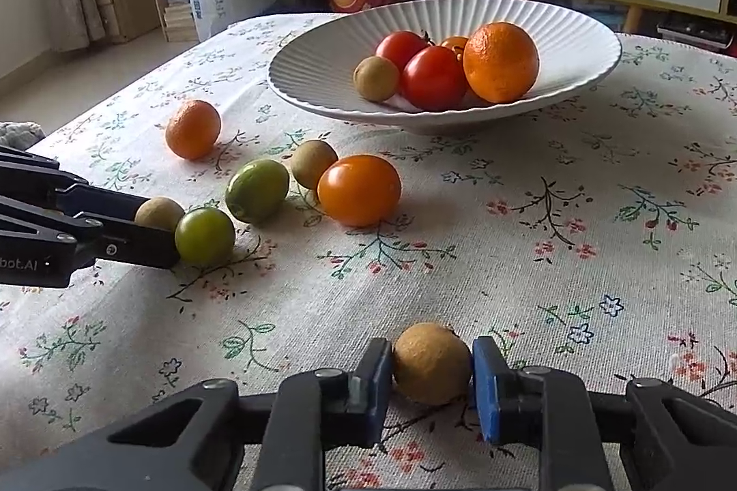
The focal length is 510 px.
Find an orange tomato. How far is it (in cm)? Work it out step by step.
Location: (357, 189)
Edge pixels: (317, 191), (400, 191)
Size in the image = 400 - 317 = 83 px
Real size ≈ 3.6 cm
Depth = focal length · real size / size in the image = 510 · 3.6 / 83 = 22.1 cm
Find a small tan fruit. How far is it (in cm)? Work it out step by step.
Location: (432, 361)
Edge pixels: (432, 322), (432, 405)
Size in the image = 405 - 322 = 83 px
Real size ≈ 2.4 cm
Depth = focal length · real size / size in the image = 510 · 2.4 / 83 = 14.7 cm
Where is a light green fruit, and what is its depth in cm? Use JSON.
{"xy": [258, 189], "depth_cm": 22.2}
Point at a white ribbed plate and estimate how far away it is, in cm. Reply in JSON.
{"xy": [311, 69], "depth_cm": 29.7}
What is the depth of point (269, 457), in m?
0.07
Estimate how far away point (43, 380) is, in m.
0.16
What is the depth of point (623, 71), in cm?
34.2
